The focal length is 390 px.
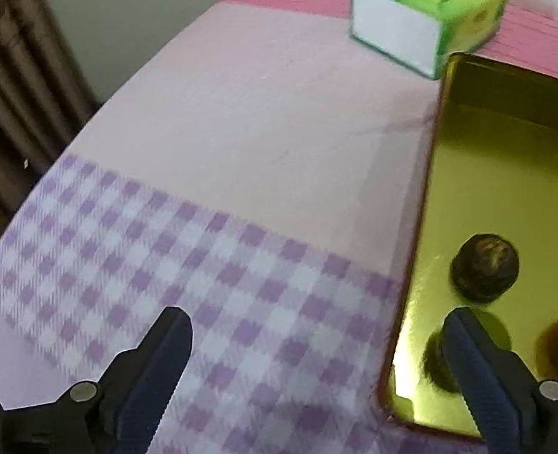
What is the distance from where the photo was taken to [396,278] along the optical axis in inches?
7.88

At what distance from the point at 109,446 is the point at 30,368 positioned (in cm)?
19.0

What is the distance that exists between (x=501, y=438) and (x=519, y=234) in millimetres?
175

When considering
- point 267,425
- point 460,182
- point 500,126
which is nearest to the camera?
point 267,425

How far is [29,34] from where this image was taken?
735mm

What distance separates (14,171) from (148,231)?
36.26 inches

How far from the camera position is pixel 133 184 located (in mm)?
260

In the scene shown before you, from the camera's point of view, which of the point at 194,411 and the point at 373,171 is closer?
the point at 194,411

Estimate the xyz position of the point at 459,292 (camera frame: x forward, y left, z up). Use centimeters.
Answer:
(19.1, -9.7, -3.7)

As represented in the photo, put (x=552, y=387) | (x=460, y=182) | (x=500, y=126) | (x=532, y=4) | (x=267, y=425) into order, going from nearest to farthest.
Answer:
(x=552, y=387) → (x=267, y=425) → (x=460, y=182) → (x=500, y=126) → (x=532, y=4)

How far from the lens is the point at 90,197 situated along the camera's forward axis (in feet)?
0.852

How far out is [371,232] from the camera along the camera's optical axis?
21.7 cm

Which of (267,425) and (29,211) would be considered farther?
(29,211)

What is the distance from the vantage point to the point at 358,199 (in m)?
0.229

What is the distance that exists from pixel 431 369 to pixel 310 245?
95 mm

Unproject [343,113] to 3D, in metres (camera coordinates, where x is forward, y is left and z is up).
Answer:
(0.271, -0.047, 0.083)

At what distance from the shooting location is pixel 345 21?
1.118 ft

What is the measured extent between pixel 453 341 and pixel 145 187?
0.726ft

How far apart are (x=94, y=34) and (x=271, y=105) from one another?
760mm

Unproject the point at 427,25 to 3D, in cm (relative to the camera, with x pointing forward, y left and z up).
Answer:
(25.0, -11.1, 15.4)

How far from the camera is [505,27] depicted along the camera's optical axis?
1.064ft

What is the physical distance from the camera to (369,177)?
0.237 metres

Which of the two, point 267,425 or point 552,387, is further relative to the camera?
point 267,425
